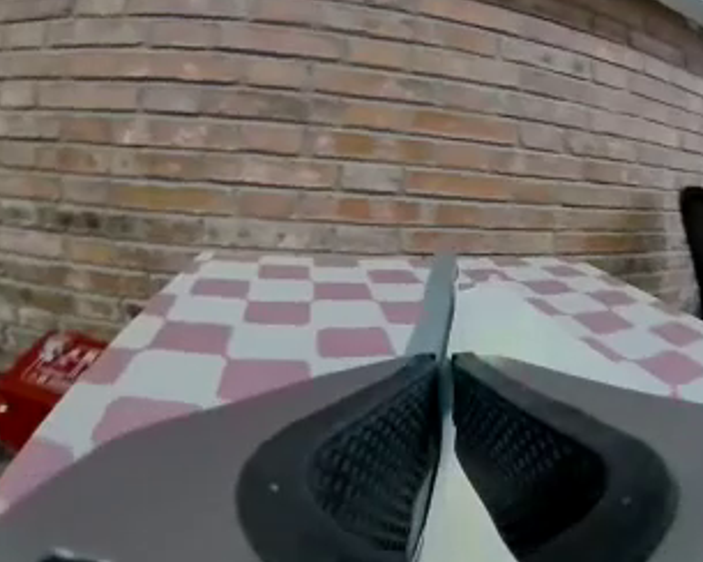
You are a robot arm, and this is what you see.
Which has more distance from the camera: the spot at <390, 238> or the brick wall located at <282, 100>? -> the spot at <390, 238>
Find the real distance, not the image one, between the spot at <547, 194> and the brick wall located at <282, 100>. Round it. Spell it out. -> fifty-eight centimetres
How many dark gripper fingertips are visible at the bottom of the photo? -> Two
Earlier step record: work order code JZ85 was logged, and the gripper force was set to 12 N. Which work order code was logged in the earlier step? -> JZ85
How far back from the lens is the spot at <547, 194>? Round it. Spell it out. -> sixty-six centimetres
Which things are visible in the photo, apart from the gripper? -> Brick wall, checkered tabletop covering, red box-like object, thin grey object, white area on the table, black object at the right edge
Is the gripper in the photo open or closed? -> Closed or nearly closed
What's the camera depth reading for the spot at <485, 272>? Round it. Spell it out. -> sixty-three centimetres
